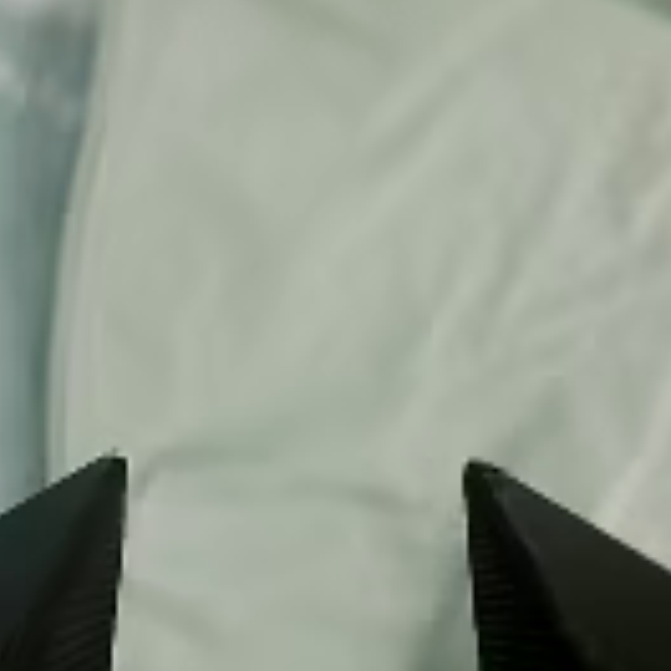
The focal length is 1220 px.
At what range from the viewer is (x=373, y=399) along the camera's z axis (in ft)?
1.186

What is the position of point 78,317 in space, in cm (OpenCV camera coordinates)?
(-6.1, -0.4, 29.1)

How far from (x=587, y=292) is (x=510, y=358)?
36 millimetres

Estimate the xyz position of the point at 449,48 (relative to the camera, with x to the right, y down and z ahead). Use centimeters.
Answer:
(3.1, -7.7, 32.8)

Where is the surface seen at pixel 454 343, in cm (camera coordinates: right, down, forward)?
(3.6, 0.2, 37.3)

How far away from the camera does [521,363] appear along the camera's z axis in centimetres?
39.6

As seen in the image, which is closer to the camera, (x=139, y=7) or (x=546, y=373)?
(x=139, y=7)

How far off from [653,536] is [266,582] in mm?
186

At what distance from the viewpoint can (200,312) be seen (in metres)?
0.313

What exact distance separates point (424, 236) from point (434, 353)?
0.040 m

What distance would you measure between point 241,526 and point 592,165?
15.4 cm

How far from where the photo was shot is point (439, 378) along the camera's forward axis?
0.375 m

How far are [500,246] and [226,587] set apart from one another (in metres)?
0.130

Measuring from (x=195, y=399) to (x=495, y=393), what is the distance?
113 mm

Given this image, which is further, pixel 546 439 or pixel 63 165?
pixel 546 439

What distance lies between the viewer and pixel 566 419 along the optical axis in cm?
42.1

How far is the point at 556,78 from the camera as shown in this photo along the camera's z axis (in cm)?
35.6

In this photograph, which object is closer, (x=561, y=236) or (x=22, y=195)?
(x=22, y=195)

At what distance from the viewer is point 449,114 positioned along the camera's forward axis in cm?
33.7

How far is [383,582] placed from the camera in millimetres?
395

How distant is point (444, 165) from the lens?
1.127 feet
